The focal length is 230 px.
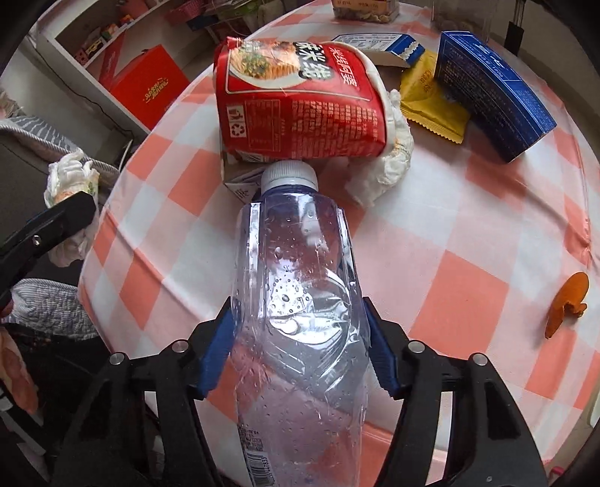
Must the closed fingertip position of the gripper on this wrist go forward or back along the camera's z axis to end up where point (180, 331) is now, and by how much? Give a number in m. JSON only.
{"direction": "forward", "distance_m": 0.019}

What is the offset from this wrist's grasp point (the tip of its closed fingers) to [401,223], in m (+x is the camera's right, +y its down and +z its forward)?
(0.061, -0.049, 0.004)

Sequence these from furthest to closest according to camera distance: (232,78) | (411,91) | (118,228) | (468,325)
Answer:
(118,228), (411,91), (468,325), (232,78)

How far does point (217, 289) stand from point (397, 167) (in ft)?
0.45

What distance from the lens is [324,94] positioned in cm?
9.0

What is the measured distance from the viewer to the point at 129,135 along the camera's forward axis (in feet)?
2.37

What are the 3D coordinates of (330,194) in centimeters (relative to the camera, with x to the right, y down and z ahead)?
(2.0, -3.3, 15.0)

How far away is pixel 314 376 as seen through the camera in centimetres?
7.6

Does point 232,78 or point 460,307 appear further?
point 460,307

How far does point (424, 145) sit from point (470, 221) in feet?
0.21

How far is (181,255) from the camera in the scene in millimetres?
166

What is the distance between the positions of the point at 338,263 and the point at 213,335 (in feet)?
0.20

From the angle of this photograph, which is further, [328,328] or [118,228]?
[118,228]

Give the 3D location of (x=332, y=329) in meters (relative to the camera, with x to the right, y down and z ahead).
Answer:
(0.013, 0.033, 0.085)

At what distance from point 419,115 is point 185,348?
0.20 m

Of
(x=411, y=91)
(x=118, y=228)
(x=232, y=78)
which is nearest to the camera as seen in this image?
(x=232, y=78)

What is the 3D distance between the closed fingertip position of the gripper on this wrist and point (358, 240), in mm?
53

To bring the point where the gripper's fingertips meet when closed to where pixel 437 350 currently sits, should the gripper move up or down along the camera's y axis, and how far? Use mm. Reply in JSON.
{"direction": "down", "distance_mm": 25}

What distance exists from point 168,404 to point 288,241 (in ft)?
0.25

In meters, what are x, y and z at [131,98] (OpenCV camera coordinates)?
(-0.577, -0.501, 0.512)

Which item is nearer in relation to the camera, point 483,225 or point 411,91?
point 483,225

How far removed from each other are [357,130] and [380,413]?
15.5 centimetres

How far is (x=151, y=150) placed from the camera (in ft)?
0.73

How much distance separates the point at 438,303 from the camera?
0.376 ft

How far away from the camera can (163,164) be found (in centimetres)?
20.8

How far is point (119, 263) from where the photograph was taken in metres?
0.19

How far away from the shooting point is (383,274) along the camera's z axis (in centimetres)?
12.8
